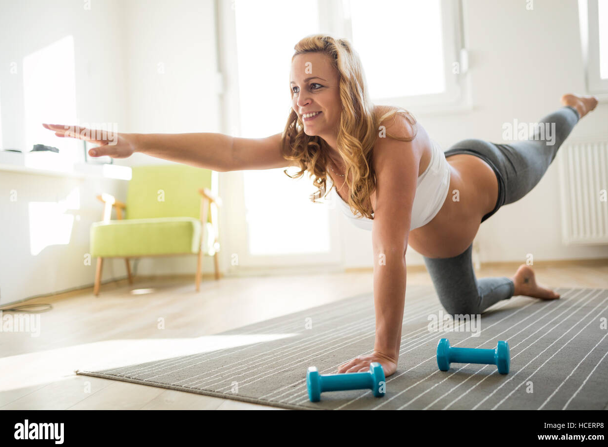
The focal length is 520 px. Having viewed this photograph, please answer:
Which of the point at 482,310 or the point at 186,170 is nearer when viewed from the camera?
the point at 482,310

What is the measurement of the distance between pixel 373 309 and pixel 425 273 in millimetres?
1415

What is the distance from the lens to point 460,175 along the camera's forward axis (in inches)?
63.1

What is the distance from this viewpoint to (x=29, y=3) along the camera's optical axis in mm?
3140

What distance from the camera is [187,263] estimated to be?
4.00m

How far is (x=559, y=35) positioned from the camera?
3.41 m

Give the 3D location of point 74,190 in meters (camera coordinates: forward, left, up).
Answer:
(3.43, 1.49, 0.22)

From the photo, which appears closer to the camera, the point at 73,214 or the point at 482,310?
the point at 482,310

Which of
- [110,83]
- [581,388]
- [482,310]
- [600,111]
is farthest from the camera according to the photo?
[110,83]

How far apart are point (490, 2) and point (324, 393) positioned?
326 centimetres

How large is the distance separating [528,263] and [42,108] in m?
3.19

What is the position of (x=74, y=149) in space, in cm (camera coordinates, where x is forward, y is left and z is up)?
(350, 153, 49)

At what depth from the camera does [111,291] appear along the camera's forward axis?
3403 millimetres

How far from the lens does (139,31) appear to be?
4.14m

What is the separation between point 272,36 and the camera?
394cm

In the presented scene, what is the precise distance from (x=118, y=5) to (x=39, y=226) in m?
2.00

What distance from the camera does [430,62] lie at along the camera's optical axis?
3.66 metres

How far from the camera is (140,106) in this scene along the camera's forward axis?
4.13 metres

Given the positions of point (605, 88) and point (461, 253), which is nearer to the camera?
point (461, 253)

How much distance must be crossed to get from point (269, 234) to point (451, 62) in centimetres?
178

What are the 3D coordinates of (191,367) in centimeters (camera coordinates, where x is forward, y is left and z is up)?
(138, 29, -38)

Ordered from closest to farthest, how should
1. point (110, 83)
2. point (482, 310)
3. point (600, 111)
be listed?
point (482, 310) → point (600, 111) → point (110, 83)
